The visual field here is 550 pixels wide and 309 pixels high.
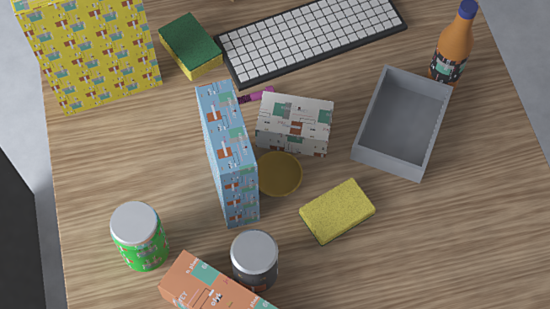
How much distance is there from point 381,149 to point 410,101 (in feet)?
0.388

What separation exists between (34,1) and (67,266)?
0.435 m

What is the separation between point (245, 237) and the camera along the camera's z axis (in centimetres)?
118.1

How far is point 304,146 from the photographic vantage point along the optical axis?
1339 millimetres

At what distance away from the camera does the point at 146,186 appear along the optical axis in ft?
4.397

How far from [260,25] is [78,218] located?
500 mm

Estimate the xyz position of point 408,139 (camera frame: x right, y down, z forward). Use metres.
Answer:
(0.243, -0.028, 1.379)

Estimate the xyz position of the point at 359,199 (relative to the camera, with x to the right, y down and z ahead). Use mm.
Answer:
(145, 77, 1302)

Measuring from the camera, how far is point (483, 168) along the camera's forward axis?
1356mm

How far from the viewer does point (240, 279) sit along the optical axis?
3.956 feet

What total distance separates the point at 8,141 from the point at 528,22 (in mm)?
1808

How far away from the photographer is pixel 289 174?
53.00 inches

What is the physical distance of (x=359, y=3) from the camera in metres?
1.503

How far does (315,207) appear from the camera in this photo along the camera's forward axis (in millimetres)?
1295

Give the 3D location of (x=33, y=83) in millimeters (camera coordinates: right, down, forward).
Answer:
(-799, -234, 2544)

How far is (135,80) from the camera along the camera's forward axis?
1.388m
